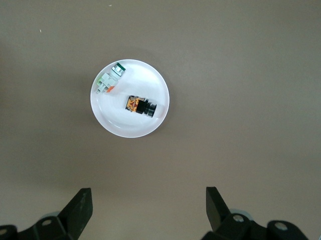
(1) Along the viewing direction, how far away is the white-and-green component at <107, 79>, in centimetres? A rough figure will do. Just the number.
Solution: 42
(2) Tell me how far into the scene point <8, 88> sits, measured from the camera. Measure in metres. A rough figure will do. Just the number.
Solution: 0.46
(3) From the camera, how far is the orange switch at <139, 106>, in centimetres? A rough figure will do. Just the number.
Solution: 44
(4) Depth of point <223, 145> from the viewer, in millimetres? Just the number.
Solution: 499
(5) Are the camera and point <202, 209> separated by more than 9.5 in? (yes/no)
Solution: Yes
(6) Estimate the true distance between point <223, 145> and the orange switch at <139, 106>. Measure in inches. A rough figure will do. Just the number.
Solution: 9
